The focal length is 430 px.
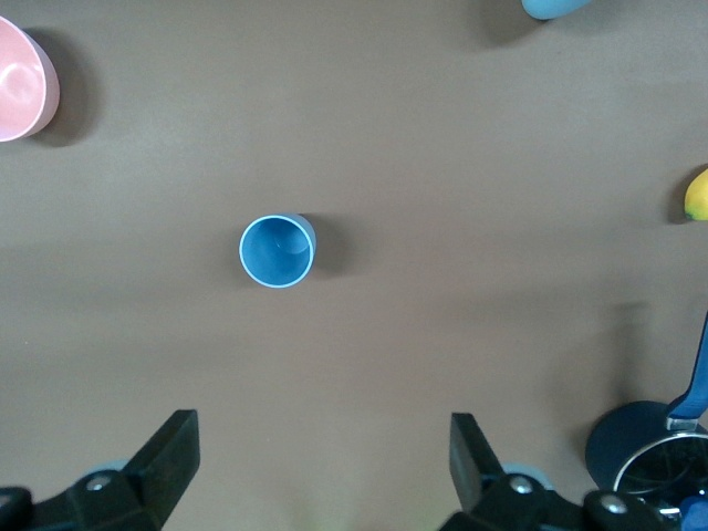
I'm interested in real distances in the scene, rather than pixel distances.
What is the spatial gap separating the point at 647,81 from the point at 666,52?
1.35 inches

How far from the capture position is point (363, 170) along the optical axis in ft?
1.749

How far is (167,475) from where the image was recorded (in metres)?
0.125

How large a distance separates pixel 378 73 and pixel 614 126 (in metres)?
0.290

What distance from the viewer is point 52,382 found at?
24.43 inches

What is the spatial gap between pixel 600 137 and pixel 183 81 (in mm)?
509

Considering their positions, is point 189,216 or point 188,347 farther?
point 188,347

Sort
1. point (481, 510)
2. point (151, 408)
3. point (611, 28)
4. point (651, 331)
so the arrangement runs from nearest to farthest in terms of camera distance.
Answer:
1. point (481, 510)
2. point (611, 28)
3. point (651, 331)
4. point (151, 408)

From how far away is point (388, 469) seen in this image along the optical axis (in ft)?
2.091

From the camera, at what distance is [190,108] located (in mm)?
522

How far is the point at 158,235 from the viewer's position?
1.842 feet

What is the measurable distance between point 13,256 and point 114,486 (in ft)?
2.049

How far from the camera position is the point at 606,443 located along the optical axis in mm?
570

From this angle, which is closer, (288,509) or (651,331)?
(651,331)

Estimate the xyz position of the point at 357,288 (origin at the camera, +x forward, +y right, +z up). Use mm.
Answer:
(570, 1, -28)

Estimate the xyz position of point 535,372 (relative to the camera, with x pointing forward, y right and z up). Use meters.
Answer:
(0.591, 0.248, -0.146)

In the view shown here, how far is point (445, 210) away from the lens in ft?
1.777

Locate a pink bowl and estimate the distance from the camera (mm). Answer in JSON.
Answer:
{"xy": [17, 83], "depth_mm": 507}
